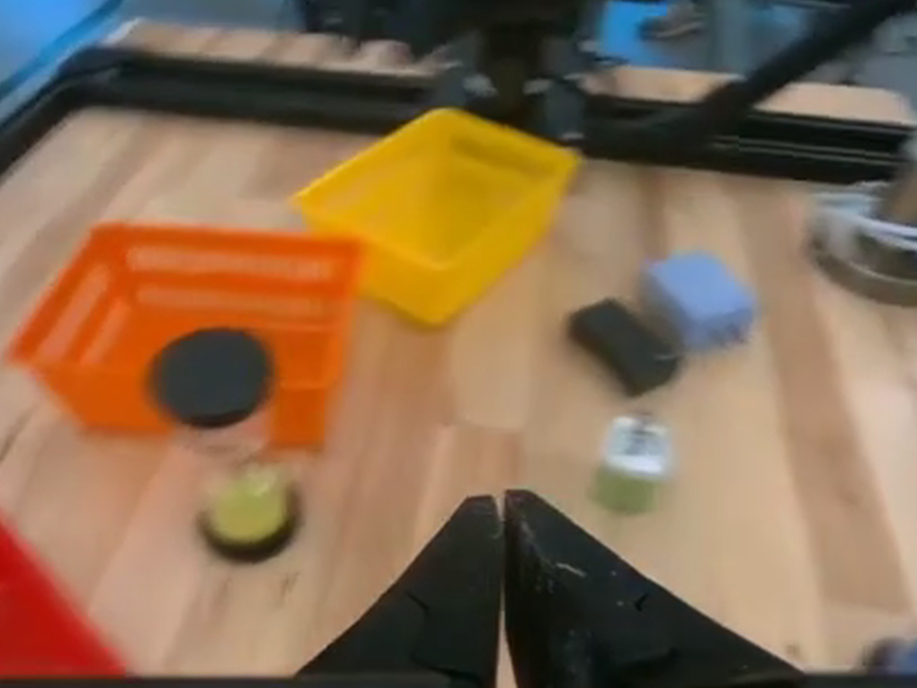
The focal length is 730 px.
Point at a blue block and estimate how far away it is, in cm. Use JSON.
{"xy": [699, 305], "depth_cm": 41.3}
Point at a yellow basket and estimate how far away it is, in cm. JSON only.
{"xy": [444, 197], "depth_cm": 52.3}
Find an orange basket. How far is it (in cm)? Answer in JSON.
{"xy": [158, 283], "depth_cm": 42.0}
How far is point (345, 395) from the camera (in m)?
0.395
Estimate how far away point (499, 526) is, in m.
0.092
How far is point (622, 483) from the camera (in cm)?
33.1
